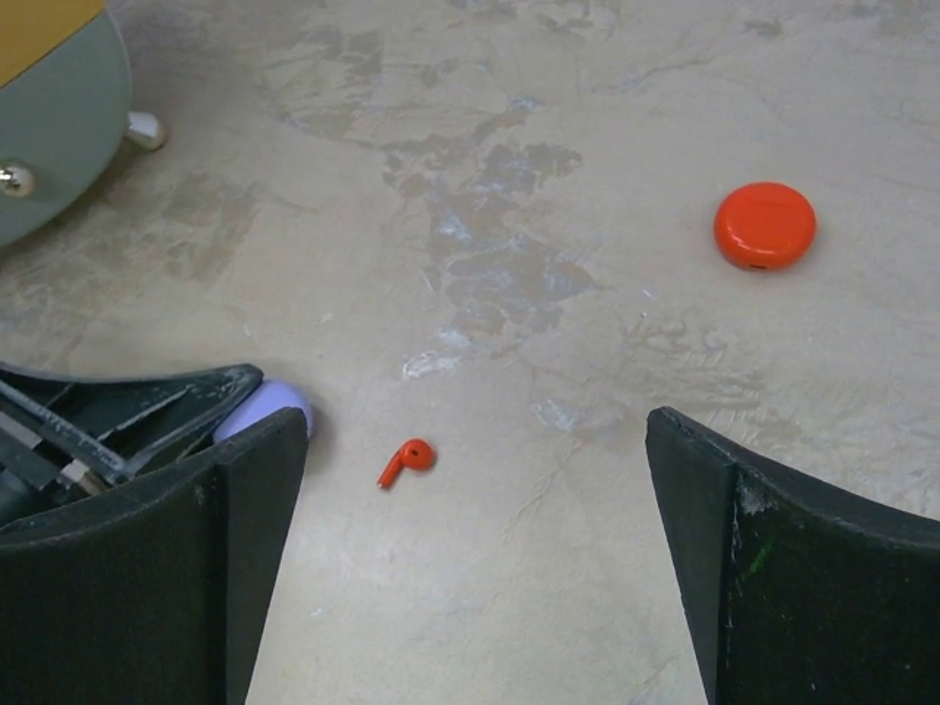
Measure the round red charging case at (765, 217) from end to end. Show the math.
Real size ~ 4.7 cm
Edge pixels: (765, 182), (765, 269)
Apparent size = 269 - 182 = 87 px
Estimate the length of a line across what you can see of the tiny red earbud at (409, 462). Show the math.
Real size ~ 3.2 cm
Edge pixels: (385, 488), (428, 444)
Apparent size = sqrt((428 - 385)**2 + (488 - 444)**2) = 62 px
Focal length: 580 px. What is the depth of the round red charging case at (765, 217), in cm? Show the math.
Distance from the camera = focal length * real size / apparent size = 580 * 4.7 / 87 = 31.3 cm
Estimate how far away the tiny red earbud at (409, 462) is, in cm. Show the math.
Distance from the camera = focal length * real size / apparent size = 580 * 3.2 / 62 = 29.9 cm
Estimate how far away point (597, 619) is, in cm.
25.7
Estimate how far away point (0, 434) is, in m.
0.240
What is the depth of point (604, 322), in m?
0.309
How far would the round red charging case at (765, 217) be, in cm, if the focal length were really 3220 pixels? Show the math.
Distance from the camera = focal length * real size / apparent size = 3220 * 4.7 / 87 = 174.0 cm
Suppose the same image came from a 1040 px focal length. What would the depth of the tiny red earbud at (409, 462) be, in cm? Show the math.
Distance from the camera = focal length * real size / apparent size = 1040 * 3.2 / 62 = 53.7 cm
